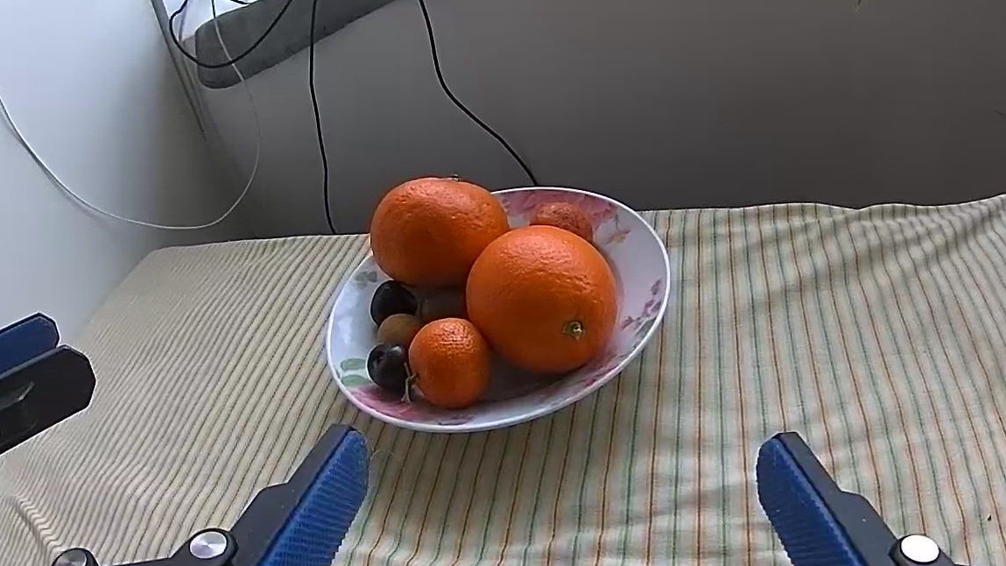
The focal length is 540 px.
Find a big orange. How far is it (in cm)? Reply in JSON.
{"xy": [542, 294], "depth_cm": 20.8}
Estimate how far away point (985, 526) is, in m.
0.146
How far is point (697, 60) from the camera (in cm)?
43.0
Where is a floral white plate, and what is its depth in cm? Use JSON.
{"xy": [615, 231], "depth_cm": 29.1}
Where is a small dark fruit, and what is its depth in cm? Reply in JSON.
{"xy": [390, 299], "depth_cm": 27.1}
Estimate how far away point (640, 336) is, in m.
0.224
